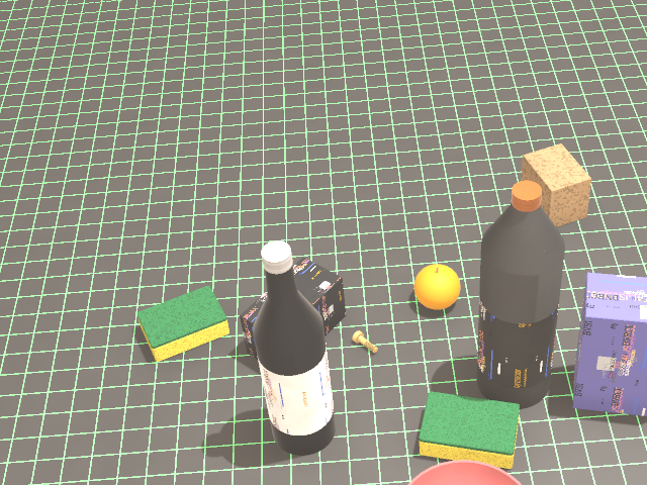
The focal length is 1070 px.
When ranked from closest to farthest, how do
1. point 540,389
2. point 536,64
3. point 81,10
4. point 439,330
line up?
point 540,389 → point 439,330 → point 536,64 → point 81,10

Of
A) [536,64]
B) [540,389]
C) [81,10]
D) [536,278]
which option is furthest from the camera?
[81,10]

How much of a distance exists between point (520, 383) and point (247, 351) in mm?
348

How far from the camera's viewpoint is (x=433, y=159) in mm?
1601

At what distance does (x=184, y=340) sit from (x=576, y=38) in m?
0.876

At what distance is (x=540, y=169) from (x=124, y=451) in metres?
0.663

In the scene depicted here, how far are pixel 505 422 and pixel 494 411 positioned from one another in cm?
1.9

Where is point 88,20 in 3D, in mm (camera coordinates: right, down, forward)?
(-430, -406, 1952)

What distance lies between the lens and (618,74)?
5.617 feet

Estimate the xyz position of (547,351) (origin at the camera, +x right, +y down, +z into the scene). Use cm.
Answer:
(25.4, 12.3, 121.0)

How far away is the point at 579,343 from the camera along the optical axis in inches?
48.19

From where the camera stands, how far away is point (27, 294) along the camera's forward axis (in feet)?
4.815

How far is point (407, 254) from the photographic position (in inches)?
57.64

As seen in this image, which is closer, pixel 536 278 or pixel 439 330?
pixel 536 278

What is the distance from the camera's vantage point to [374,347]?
1.338m

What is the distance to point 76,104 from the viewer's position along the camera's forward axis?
1.772 metres

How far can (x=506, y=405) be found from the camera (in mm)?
1231

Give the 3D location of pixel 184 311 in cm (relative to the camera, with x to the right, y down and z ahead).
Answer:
(-17.9, 8.9, 137.7)

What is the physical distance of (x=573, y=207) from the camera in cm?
146.2

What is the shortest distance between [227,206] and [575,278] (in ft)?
1.665

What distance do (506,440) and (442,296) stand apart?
224 mm

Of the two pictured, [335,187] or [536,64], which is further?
[536,64]
